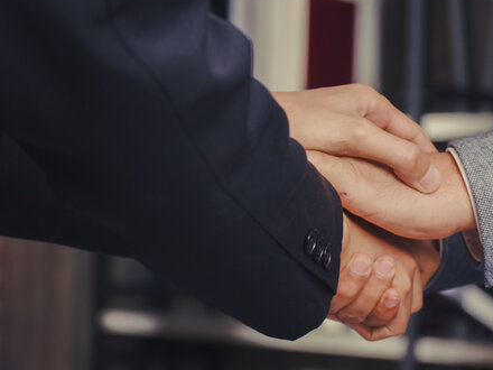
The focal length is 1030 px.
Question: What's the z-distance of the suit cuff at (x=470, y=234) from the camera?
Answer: Roughly 840 mm.

